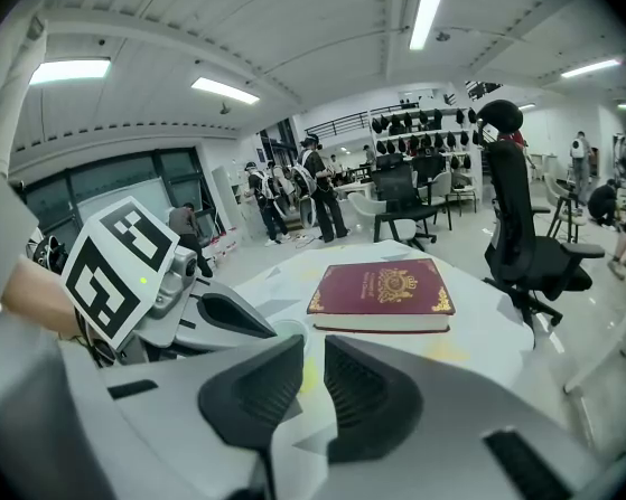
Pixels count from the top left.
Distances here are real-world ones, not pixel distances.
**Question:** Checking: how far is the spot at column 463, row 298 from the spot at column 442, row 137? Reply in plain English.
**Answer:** The spot at column 463, row 298 and the spot at column 442, row 137 are 346.1 centimetres apart.

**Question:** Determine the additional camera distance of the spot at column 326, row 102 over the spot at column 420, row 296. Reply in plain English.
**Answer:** How much farther the spot at column 326, row 102 is than the spot at column 420, row 296 from the camera: 267.6 centimetres.

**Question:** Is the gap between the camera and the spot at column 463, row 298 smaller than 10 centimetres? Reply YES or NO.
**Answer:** NO.

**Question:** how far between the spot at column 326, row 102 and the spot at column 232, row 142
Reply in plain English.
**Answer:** The 3D distance between the spot at column 326, row 102 and the spot at column 232, row 142 comes to 244.8 centimetres.

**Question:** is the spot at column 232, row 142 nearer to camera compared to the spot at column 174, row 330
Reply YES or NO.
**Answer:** NO.

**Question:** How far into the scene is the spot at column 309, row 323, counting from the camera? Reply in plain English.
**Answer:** The camera depth at the spot at column 309, row 323 is 30.0 centimetres.

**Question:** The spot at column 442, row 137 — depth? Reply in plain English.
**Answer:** Along the camera's viewing axis, the spot at column 442, row 137 is 216.8 centimetres out.

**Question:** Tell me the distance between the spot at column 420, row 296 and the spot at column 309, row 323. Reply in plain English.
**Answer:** The vector from the spot at column 420, row 296 to the spot at column 309, row 323 has a length of 19.8 centimetres.

